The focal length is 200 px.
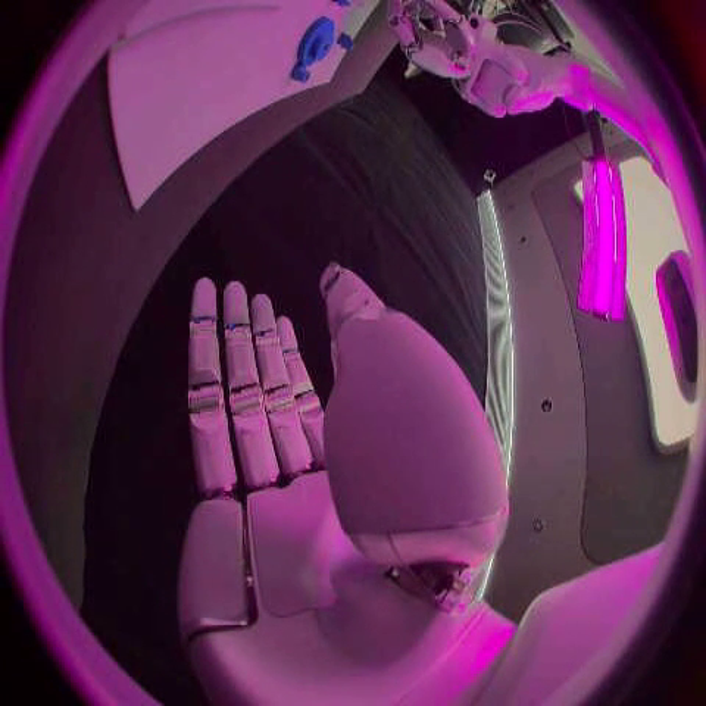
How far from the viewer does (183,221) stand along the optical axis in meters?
0.165
